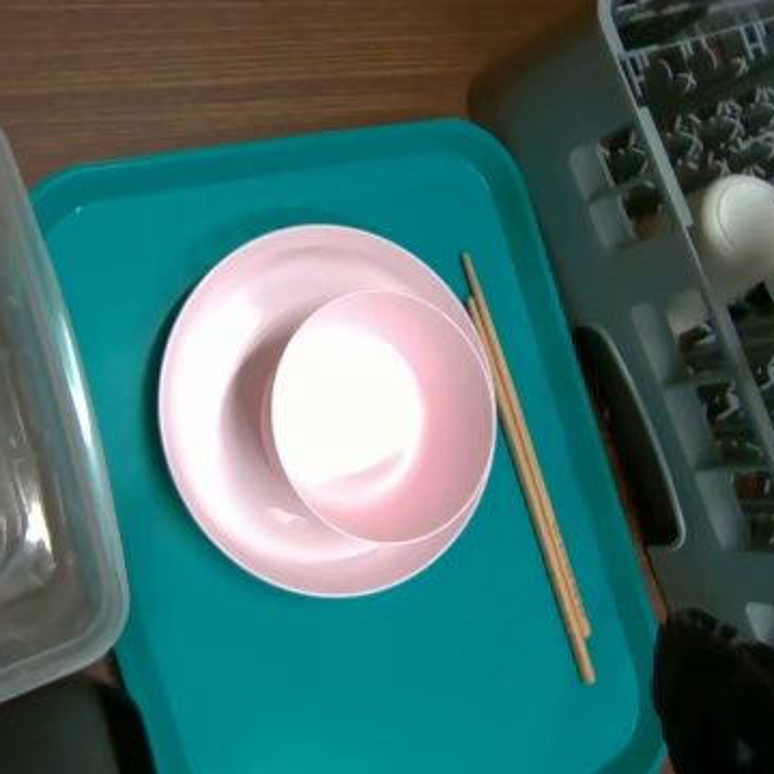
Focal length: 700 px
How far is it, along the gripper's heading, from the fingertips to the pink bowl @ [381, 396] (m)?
Approx. 0.264m.
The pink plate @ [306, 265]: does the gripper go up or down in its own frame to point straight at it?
Down.
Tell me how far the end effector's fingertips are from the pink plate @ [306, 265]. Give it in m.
Approx. 0.283m.
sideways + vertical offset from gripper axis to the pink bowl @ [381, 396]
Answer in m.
Right 0.030m, down 0.097m.
